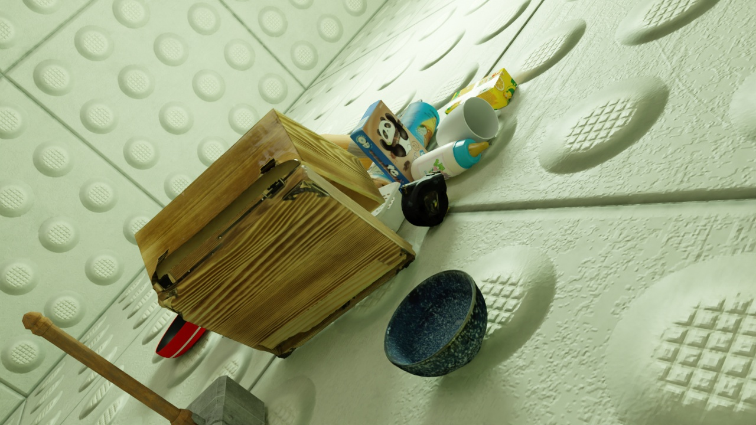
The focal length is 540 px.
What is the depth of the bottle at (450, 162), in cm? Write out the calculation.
Edge pixels: (411, 175), (489, 144)
Physical span across the line of sight ≈ 13.0 cm
Apparent span = √((489 − 411)² + (175 − 144)²) = 84 px
Distance from the camera = focal length × physical span ÷ apparent span = 540 × 13.0 ÷ 84 = 83.6 cm
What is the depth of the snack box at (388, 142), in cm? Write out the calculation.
Edge pixels: (359, 122), (414, 180)
Physical span across the line of sight ≈ 13.3 cm
Apparent span = √((414 − 359)² + (180 − 122)²) = 80 px
Distance from the camera = focal length × physical span ÷ apparent span = 540 × 13.3 ÷ 80 = 89.8 cm
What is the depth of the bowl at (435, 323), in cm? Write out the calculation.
Edge pixels: (437, 273), (436, 377)
Physical span across the line of sight ≈ 10.4 cm
Apparent span = √((437 − 436)² + (377 − 273)²) = 104 px
Distance from the camera = focal length × physical span ÷ apparent span = 540 × 10.4 ÷ 104 = 54.0 cm
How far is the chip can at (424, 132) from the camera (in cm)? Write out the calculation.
Edge pixels: (428, 103), (385, 180)
Physical span across the line of sight ≈ 16.3 cm
Apparent span = √((428 − 385)² + (180 − 103)²) = 88 px
Distance from the camera = focal length × physical span ÷ apparent span = 540 × 16.3 ÷ 88 = 100.0 cm
